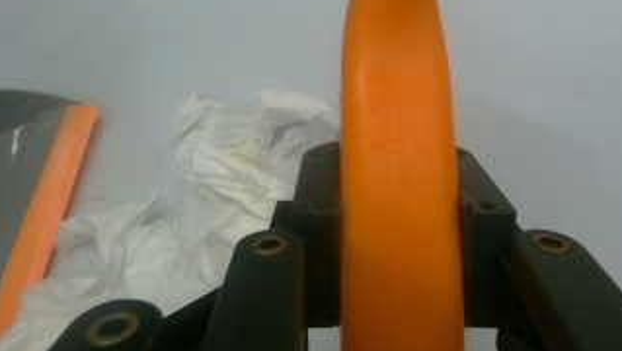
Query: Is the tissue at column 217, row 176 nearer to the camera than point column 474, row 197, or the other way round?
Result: Closer: point column 474, row 197
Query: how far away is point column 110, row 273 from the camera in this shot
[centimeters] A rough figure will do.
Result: 18 cm from the camera.
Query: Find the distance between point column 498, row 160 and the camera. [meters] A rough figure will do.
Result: I'd say 0.18 m.
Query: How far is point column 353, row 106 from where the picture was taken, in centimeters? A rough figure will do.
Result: It's 9 cm away.
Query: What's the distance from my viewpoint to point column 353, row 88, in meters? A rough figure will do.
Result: About 0.09 m.
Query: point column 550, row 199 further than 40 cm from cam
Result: No.
